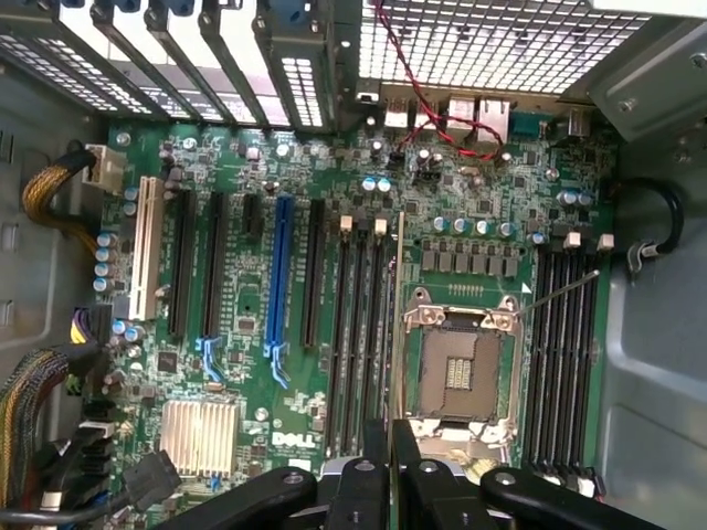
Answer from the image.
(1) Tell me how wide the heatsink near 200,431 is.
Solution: 4.5 cm
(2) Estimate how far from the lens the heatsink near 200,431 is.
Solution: 26.5 cm
